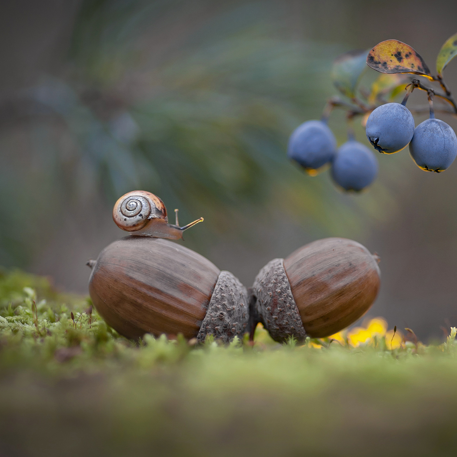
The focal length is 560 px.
Looking through the camera, point (117, 311) is about 10 cm away.
From where the picture was taken, the brown acorn nut at (163, 281) is about 10 cm away.
The scene depth at the blue berry cluster at (381, 137) is 10 cm.
Relative to the camera, the blueberry at (434, 145) sits at a depth of 10 cm.
Point (145, 227) has a depth from the camera of 11 cm.
Between the blue berry cluster at (381, 137) and the brown acorn nut at (163, 281), the distance is 5 cm.
